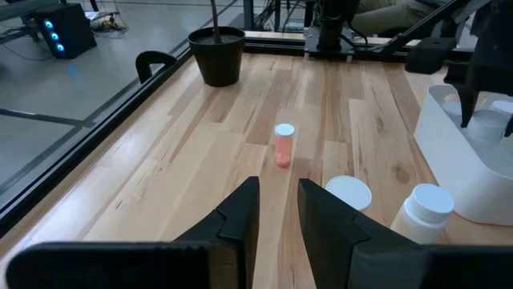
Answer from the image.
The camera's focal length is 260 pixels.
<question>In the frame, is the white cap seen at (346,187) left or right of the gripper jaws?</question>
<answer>Right.</answer>
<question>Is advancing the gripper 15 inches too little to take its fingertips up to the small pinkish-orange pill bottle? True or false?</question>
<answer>False.</answer>
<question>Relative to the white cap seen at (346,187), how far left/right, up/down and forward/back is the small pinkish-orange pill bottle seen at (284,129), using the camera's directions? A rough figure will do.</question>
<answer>2 inches left / 3 inches up / 3 inches forward.</answer>
